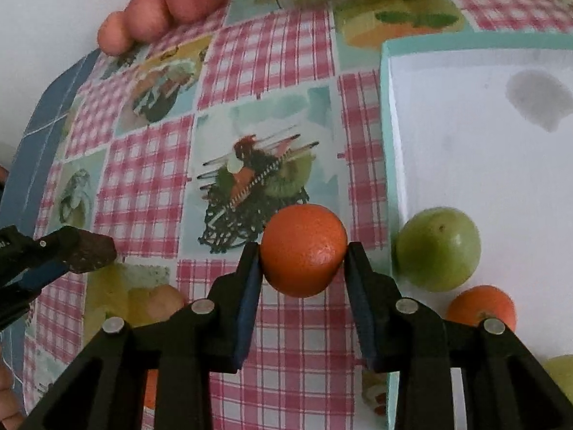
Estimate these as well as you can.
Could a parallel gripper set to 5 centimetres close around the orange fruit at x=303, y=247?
yep
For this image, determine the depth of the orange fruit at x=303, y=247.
10.3 centimetres
